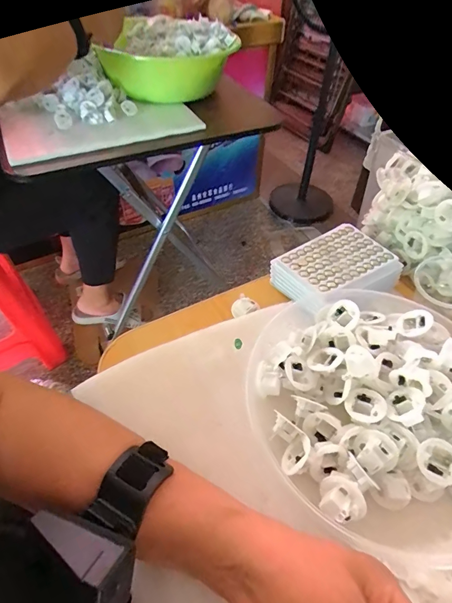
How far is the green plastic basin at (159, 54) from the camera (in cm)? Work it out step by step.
Opposite edges: (94, 47), (228, 56)
Actual size ≈ 30.2 cm
Size in pixels = √((228 - 94)² + (56 - 47)²) = 134 px
Focal length ≈ 360 px
Depth = focal length × actual size / size in pixels = 360 × 30.2 / 134 = 81.1 cm
